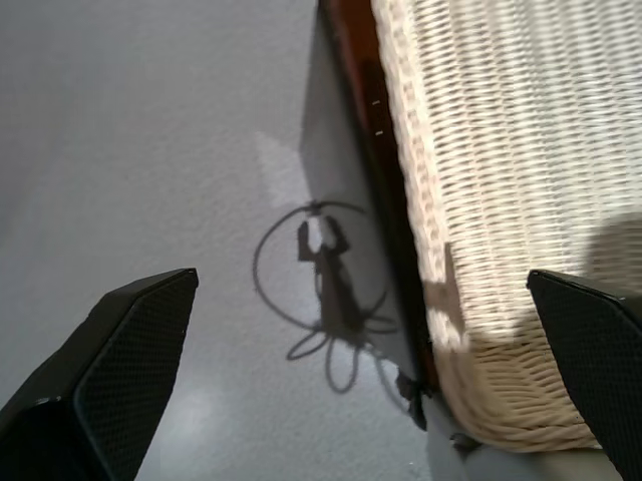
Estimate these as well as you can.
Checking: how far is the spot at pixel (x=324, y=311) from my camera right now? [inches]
24.4
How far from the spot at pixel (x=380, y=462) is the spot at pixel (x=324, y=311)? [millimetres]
248
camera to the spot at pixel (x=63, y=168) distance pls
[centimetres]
66.3
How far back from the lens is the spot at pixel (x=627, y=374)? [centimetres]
7.3
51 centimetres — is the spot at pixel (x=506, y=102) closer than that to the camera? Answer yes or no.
Yes.
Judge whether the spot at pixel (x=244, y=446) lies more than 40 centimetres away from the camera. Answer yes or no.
Yes.
